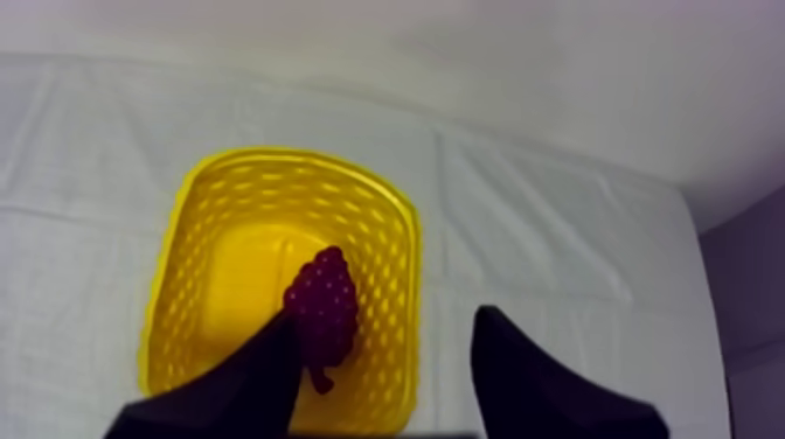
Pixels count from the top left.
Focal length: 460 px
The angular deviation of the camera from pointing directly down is 31 deg.
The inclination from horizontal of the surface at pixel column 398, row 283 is 78 deg.
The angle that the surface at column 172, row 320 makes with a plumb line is 11 deg.
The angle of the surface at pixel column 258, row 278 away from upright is 89 deg.
